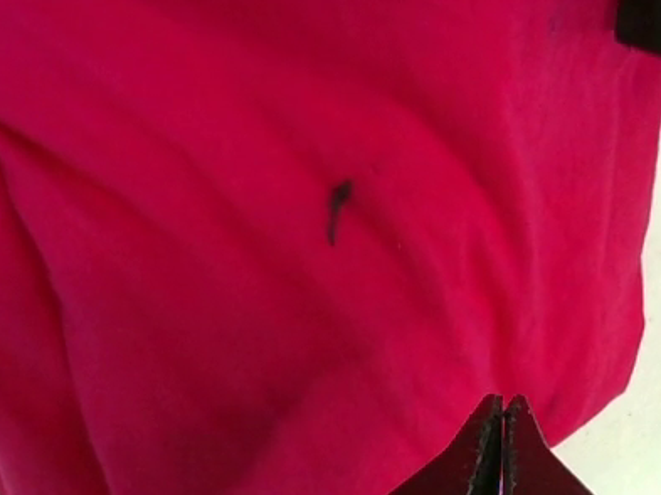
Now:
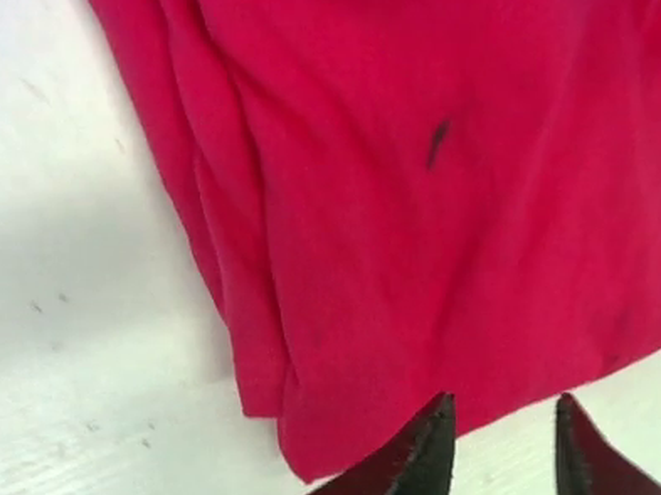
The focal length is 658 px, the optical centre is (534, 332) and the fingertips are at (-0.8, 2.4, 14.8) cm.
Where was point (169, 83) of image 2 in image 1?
out of view
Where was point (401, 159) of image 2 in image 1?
[294, 239]
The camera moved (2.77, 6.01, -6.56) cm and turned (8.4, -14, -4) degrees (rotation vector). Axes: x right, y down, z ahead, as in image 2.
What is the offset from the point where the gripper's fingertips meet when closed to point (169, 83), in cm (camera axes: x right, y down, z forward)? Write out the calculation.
Match in image 1: out of view, so can't triangulate
Depth ≈ 19.9 cm
Right of the camera ≈ -11.2 cm
Down from the camera ≈ -7.6 cm
From the fingertips = (right, down, depth) − fingertips = (-11.2, -7.6, 19.9) − (-0.8, 2.4, 14.8) = (-10.4, -10.0, 5.1) cm
Is that point where the fingertips would close? no
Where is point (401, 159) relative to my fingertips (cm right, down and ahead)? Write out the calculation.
Match in image 1: (294, 239)
Lens distortion: small
Without the rotation = (294, 239) rotated by (-8.4, 14, 4) degrees = (469, 329)
Shift in y = 329 − 159 = 170 px
Pixels from centre = 329 − 332 = -3 px
Depth = (focal length × move down − pixels from centre × move ahead) ÷ shift = (658 × 6.01 − (-3) × (-6.56)) ÷ 170 = (3954.58 − 19.68) ÷ 170 = 3934.9 ÷ 170 = 23.1 cm
Right of the camera = (x − centre x) × depth ÷ focal length = (401 − 534) × 23.1 ÷ 658 = -4.7 cm
Down from the camera = (y − centre y) × depth ÷ focal length = (159 − 332) × 23.1 ÷ 658 = -6.1 cm
From the fingertips = (right, down, depth) − fingertips = (-4.7, -6.1, 23.1) − (-0.8, 2.4, 14.8) = (-3.9, -8.5, 8.3) cm
Is that point where the fingertips would close? no
